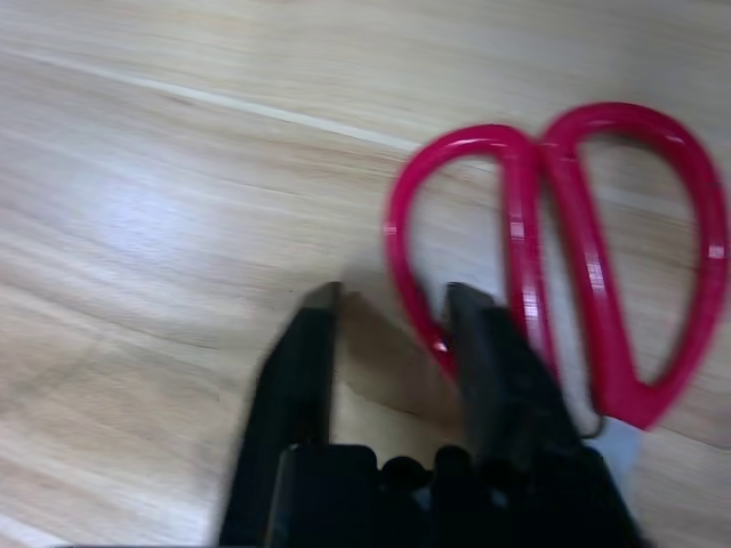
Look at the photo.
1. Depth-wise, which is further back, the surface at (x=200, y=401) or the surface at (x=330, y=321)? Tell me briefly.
The surface at (x=200, y=401), I'd say.
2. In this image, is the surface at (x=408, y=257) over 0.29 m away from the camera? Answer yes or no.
No.
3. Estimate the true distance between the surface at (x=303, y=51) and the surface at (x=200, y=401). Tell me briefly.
Around 0.113 m, point to point.
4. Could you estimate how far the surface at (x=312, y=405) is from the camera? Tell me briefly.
About 0.078 m from the camera.
